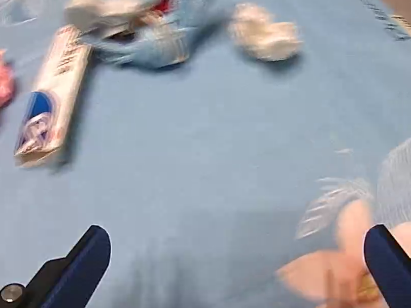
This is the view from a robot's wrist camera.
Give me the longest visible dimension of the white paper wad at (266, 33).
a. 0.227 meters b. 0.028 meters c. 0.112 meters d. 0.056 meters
d.

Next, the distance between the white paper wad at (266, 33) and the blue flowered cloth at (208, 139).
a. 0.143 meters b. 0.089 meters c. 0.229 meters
b.

